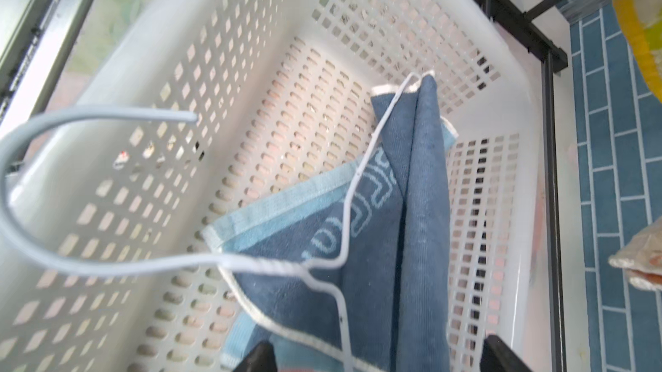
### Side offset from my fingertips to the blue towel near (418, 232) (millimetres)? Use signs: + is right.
35

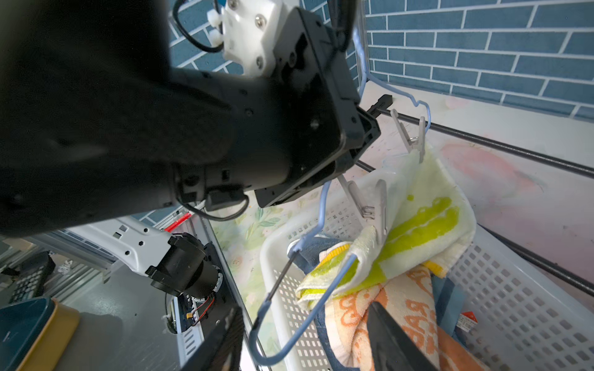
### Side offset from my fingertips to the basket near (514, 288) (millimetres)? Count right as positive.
228

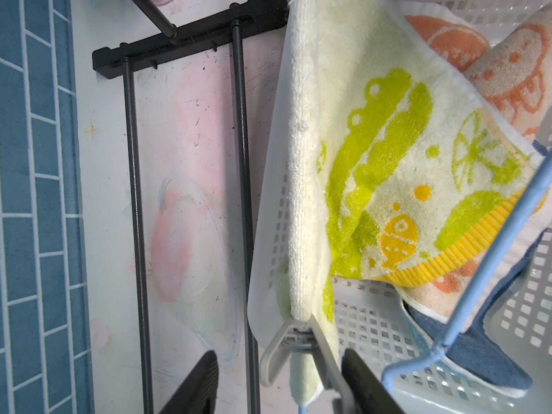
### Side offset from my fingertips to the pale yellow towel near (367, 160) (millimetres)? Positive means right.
74

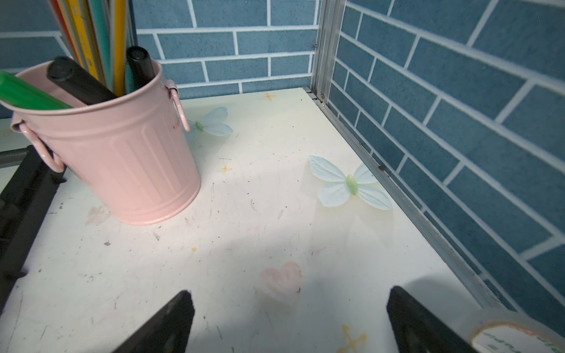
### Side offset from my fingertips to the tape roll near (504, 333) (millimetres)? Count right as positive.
144

